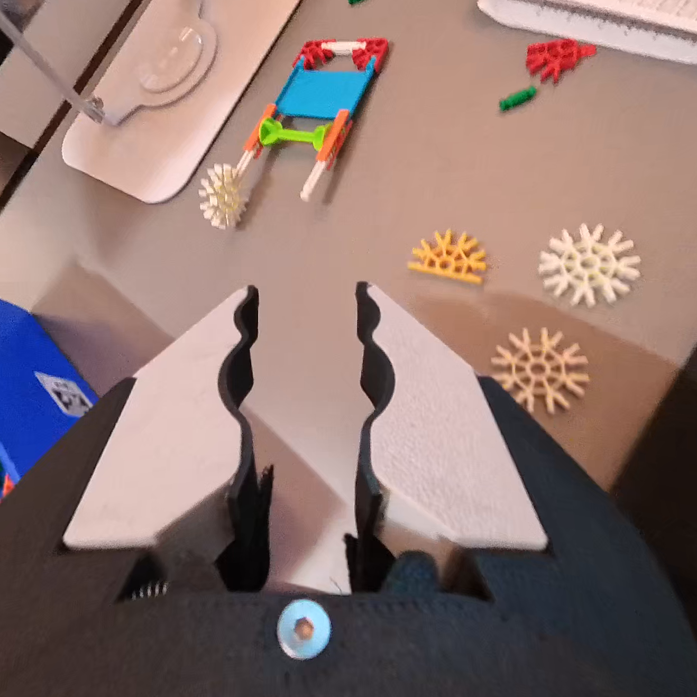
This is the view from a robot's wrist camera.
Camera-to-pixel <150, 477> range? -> It's about 0.069 m away.
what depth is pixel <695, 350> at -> Somewhere near 0.185 m.
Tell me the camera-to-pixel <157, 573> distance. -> It's roughly 0.063 m from the lens.
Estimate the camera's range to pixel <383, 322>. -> Pixel <383, 322> sits about 0.112 m away.
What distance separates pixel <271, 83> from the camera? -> 0.298 m, roughly.
